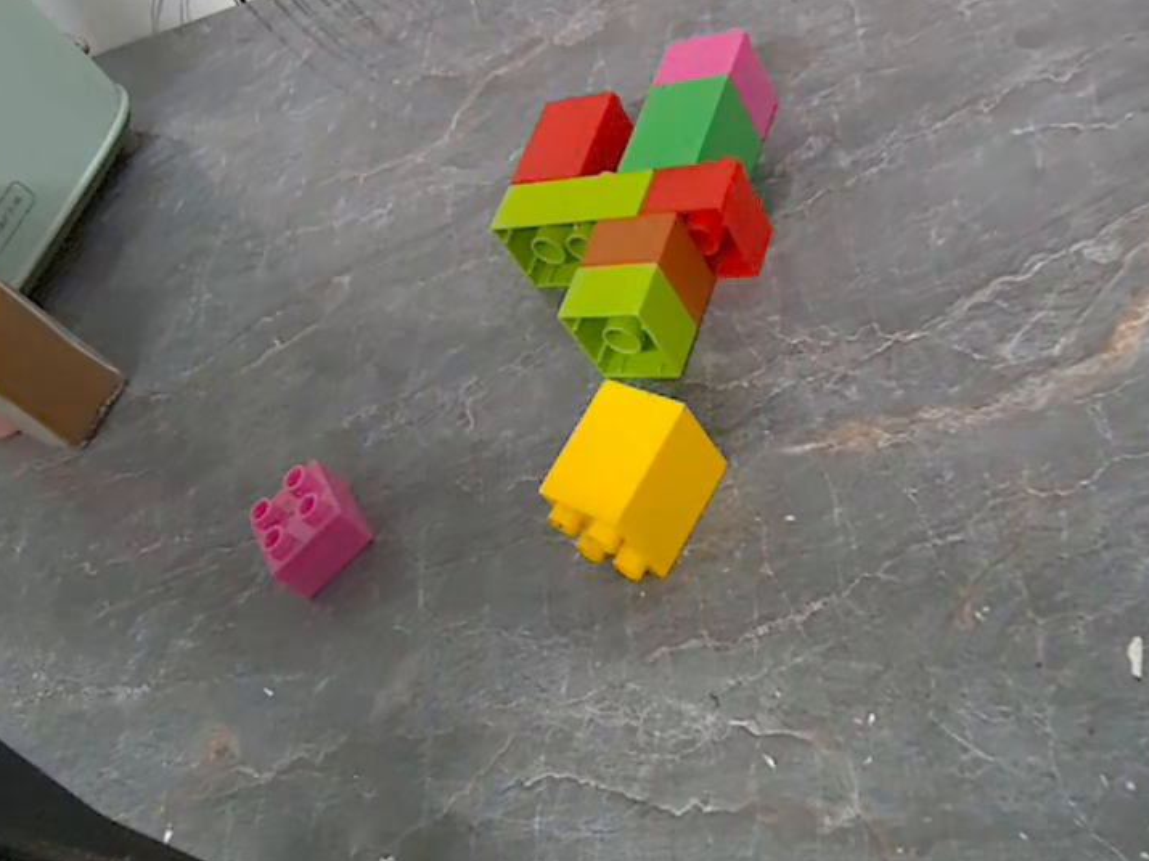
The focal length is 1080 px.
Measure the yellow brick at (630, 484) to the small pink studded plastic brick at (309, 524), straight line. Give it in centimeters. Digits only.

13.5

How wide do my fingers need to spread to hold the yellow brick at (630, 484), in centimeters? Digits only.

4.3

